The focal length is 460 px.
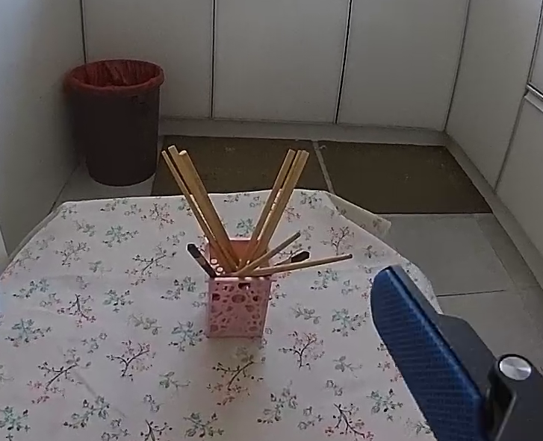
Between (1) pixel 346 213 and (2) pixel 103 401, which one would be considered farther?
(1) pixel 346 213

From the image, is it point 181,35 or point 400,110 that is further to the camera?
point 400,110

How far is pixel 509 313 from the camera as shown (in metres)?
0.973

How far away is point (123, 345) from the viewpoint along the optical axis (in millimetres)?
523

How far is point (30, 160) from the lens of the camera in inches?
37.15

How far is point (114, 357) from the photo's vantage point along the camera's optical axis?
50.6cm

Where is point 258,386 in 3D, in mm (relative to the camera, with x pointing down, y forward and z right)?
(190, 503, -8)

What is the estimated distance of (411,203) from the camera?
1.307 meters

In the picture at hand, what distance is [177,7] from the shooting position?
47.37 inches

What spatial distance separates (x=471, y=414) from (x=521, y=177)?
1.200m

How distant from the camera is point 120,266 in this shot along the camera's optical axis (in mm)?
630

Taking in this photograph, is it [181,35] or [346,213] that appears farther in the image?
[181,35]

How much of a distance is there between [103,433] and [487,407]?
0.447 meters

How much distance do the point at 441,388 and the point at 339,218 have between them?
661 millimetres

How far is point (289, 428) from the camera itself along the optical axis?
18.18 inches

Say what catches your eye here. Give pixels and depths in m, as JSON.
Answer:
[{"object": "dark-handled utensil", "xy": [202, 260], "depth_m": 0.512}, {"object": "red liner", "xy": [117, 74], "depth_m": 1.242}, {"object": "pink perforated holder", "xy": [237, 308], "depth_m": 0.528}]

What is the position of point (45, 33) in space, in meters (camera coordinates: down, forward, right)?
(-0.444, 0.947, -0.538)
